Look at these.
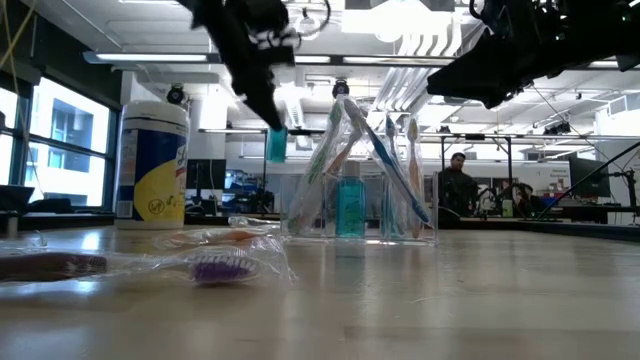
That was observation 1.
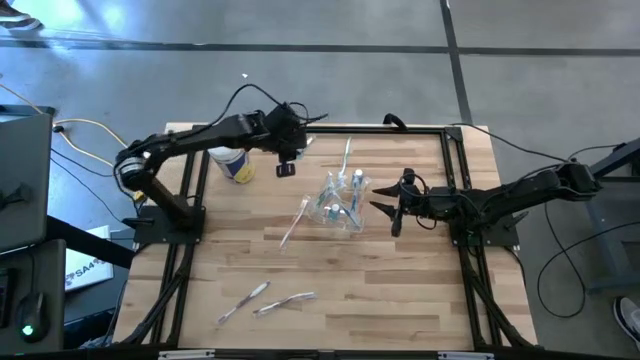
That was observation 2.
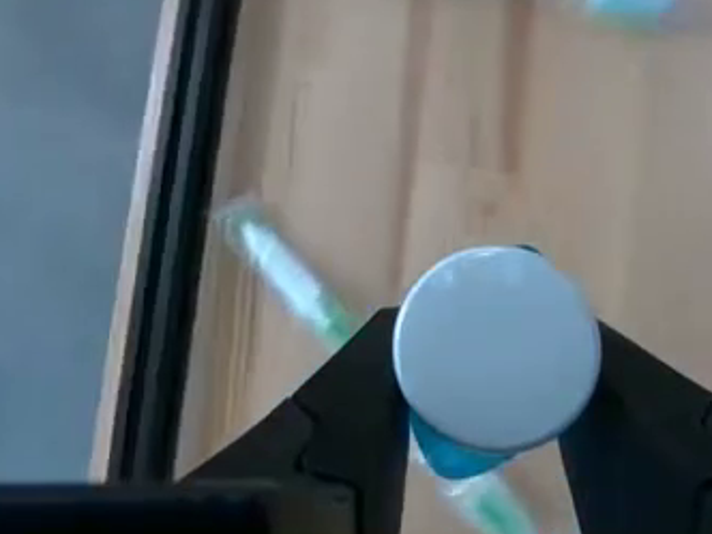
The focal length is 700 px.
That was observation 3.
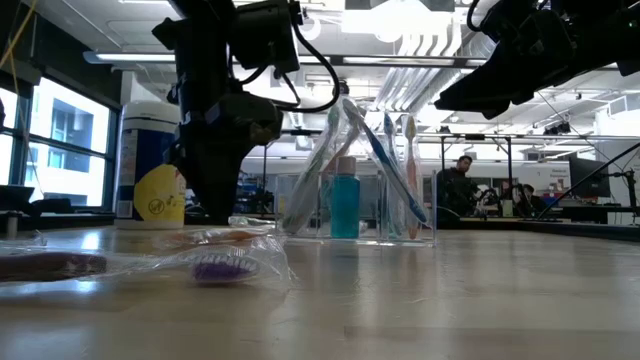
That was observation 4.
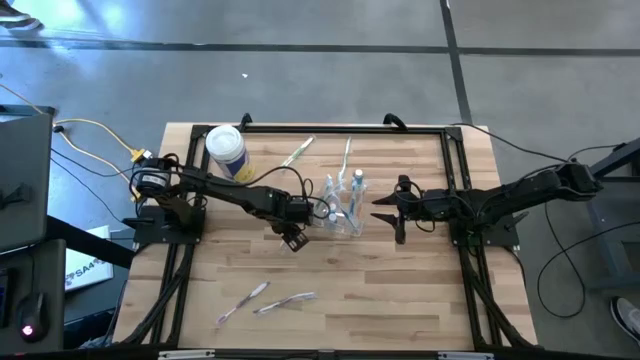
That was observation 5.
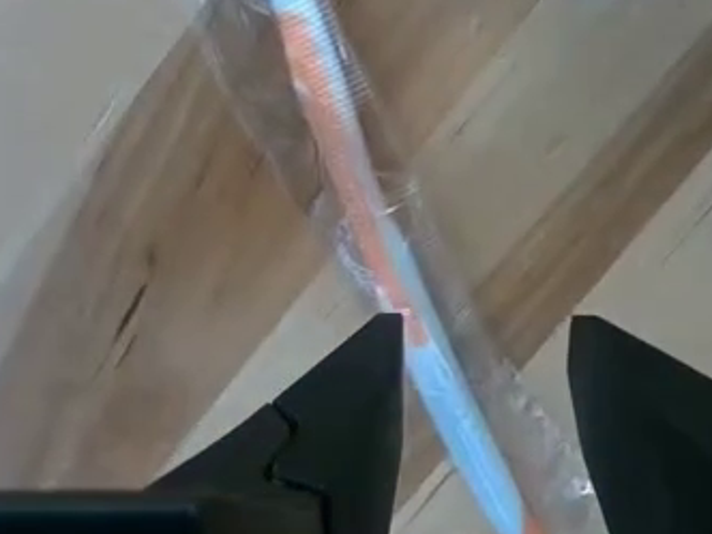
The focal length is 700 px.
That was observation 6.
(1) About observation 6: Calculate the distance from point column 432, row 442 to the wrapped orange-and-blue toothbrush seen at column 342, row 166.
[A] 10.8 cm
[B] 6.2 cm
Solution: B
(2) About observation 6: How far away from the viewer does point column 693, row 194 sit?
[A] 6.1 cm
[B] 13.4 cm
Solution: B
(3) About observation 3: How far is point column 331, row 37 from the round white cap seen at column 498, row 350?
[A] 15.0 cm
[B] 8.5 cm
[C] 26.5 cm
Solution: C
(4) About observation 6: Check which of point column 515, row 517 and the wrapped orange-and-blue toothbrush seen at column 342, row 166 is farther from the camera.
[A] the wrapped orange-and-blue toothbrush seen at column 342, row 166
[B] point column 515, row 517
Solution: B
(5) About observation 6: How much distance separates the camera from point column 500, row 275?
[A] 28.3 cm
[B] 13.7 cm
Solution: B
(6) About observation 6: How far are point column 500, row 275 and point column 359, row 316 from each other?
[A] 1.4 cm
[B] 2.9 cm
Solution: B
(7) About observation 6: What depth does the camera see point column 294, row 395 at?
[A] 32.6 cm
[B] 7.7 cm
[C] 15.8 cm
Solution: B
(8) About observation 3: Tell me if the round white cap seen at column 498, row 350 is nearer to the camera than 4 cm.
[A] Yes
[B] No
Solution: B
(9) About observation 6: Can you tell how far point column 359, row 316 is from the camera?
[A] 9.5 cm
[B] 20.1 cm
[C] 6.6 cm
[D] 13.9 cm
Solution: D
